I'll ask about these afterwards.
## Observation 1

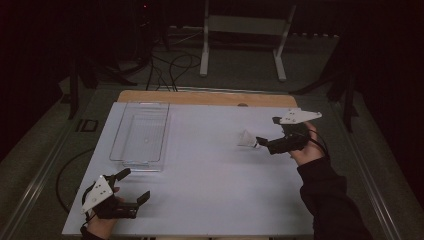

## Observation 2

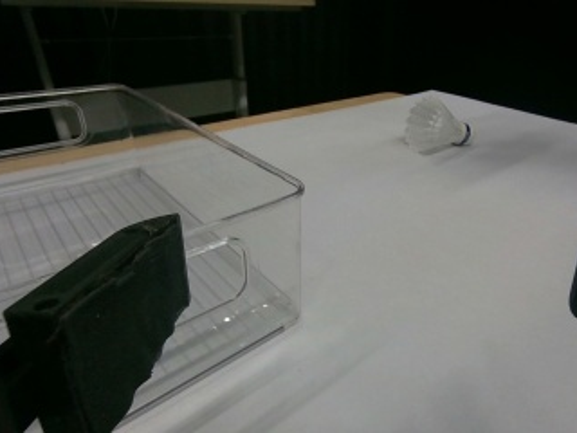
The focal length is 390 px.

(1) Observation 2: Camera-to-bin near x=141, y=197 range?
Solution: Measured from the camera, the bin near x=141, y=197 is 31.8 cm away.
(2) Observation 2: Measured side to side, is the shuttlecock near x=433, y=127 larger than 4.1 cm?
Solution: yes
